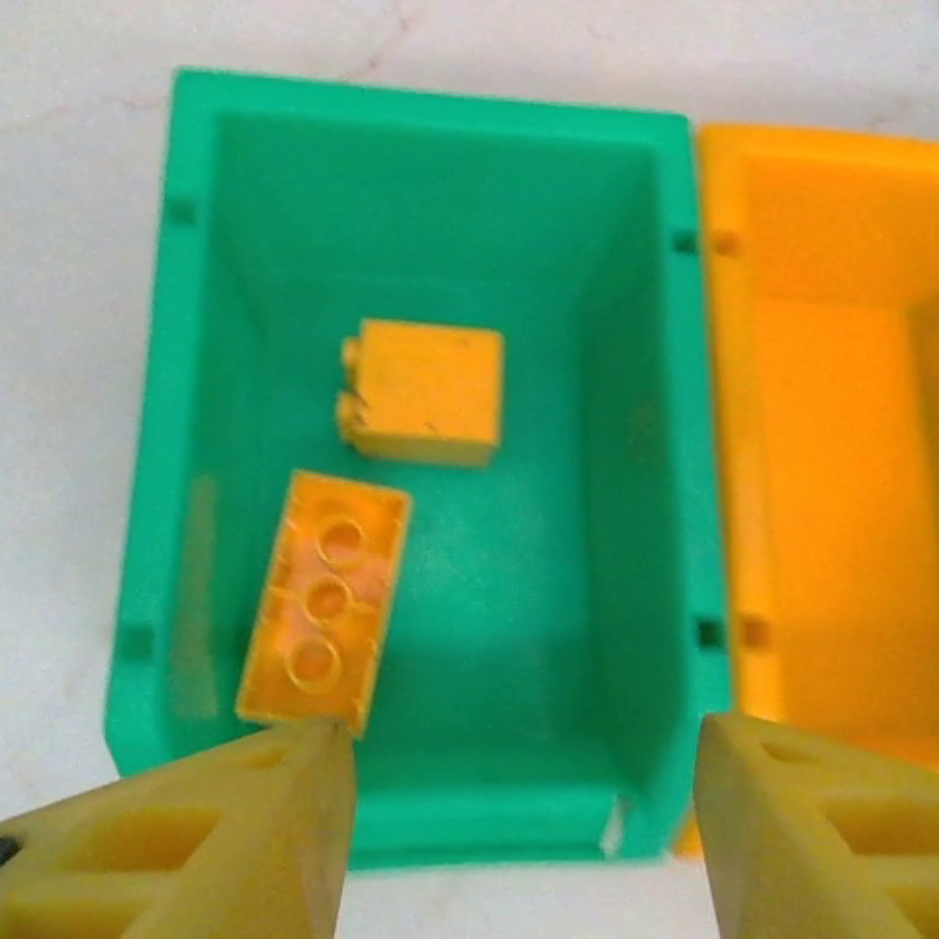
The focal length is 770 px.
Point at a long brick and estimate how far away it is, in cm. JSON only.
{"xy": [325, 597], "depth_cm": 20.1}
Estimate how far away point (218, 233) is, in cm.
17.0
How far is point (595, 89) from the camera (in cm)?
27.4
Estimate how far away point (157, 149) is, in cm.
24.4
